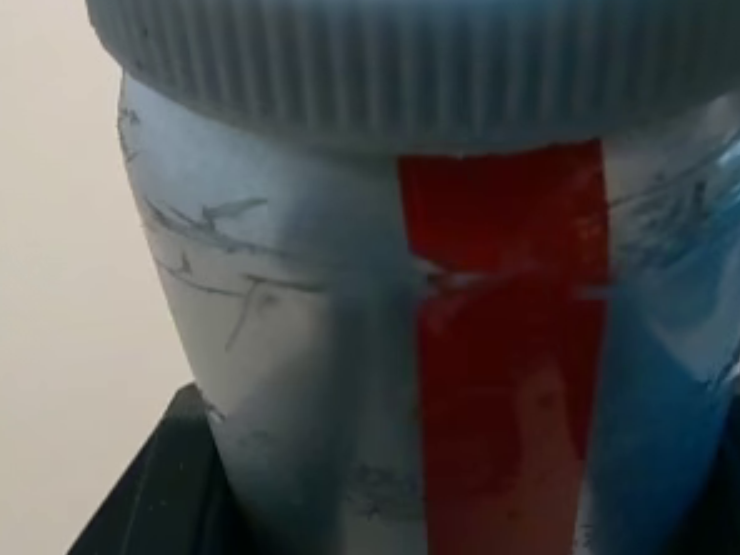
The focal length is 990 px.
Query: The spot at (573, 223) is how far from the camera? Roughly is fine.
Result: I'd estimate 0.06m.
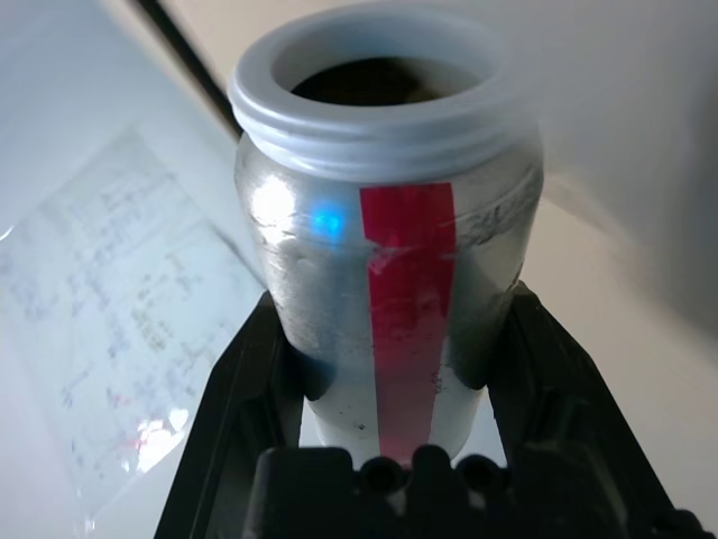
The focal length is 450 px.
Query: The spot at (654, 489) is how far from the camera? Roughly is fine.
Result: I'd estimate 0.06m.
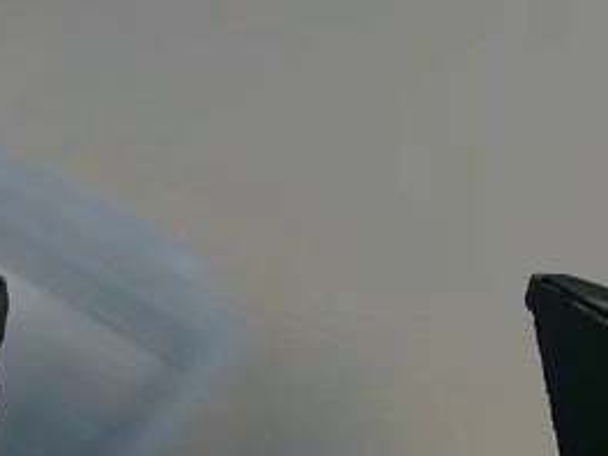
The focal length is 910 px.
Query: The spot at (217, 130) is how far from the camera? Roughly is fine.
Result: I'd estimate 0.32m.
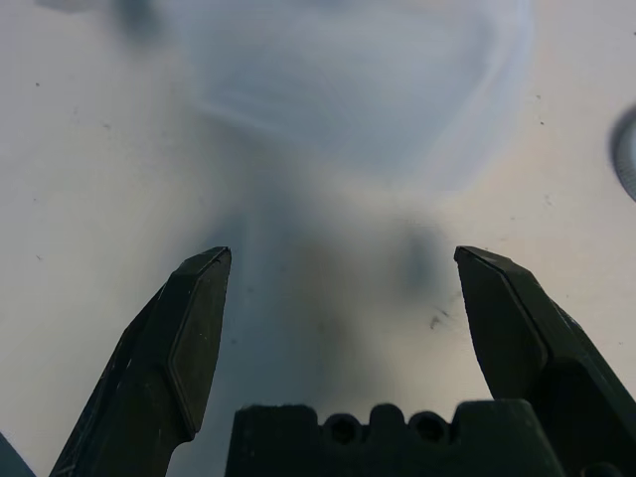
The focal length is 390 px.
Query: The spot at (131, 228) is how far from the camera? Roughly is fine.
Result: I'd estimate 0.18m.
